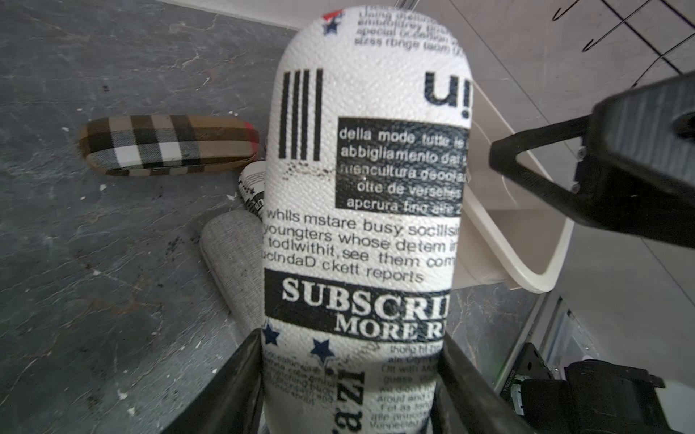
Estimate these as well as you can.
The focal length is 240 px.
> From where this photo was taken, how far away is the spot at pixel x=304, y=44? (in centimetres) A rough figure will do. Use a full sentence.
In this image, the depth of the spot at pixel x=304, y=44 is roughly 7 centimetres.
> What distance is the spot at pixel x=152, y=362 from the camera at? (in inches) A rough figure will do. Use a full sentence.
From where the picture was taken, the spot at pixel x=152, y=362 is about 8 inches away.
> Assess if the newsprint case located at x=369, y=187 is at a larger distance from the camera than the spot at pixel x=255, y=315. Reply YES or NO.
NO
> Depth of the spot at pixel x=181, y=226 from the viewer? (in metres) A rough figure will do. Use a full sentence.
Relative to the camera, the spot at pixel x=181, y=226 sits at a depth of 0.25 metres.
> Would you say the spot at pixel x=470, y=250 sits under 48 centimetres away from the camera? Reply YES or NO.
YES
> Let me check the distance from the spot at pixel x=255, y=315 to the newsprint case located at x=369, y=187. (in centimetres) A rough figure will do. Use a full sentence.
Going straight from the spot at pixel x=255, y=315 to the newsprint case located at x=369, y=187 covers 20 centimetres.
